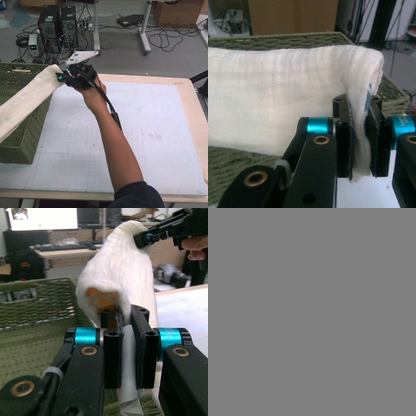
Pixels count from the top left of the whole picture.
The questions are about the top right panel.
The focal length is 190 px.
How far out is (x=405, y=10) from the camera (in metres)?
1.897

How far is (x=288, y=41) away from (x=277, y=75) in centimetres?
29.0

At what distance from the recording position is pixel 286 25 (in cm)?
166.2

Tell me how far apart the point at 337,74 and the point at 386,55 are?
215.4 centimetres

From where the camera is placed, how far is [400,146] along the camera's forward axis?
0.064 metres

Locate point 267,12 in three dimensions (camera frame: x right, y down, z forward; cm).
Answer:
(-35.7, -74.4, 158.2)

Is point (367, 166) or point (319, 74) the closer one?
point (367, 166)

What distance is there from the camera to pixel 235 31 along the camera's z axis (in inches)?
75.17

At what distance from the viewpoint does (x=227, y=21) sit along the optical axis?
189.5cm

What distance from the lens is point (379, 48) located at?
1254mm

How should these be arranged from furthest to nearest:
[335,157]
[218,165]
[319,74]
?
1. [218,165]
2. [319,74]
3. [335,157]

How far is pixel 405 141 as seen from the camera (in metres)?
0.064

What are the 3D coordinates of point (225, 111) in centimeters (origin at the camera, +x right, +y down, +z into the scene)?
(-6.9, 0.6, 16.1)

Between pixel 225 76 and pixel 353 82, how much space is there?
4.59 inches

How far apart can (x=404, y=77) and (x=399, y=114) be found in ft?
5.460

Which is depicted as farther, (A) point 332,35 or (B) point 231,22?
(B) point 231,22

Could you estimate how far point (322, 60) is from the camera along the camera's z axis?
0.450 feet

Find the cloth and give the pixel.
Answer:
(240, 107)
